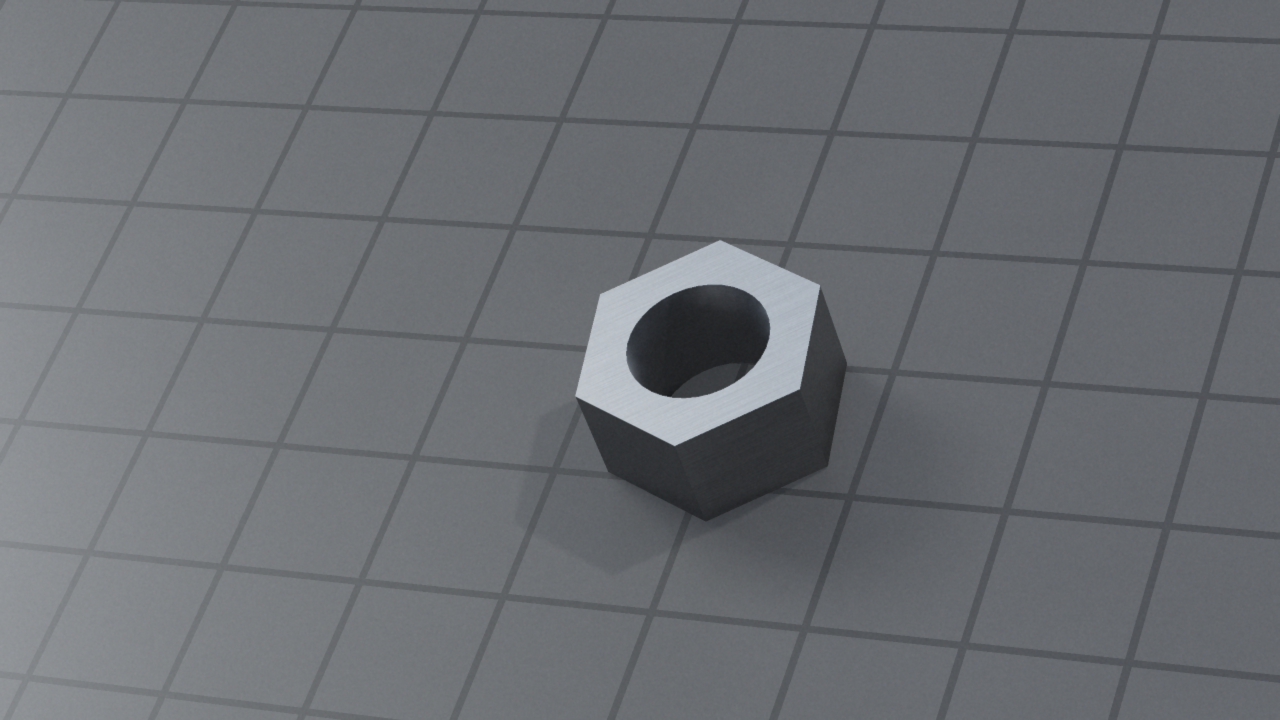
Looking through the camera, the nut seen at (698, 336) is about 63 centimetres away.
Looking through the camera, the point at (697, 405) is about 60 centimetres away.
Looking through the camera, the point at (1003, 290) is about 63 centimetres away.
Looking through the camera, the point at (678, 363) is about 63 centimetres away.
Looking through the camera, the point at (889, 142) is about 66 centimetres away.
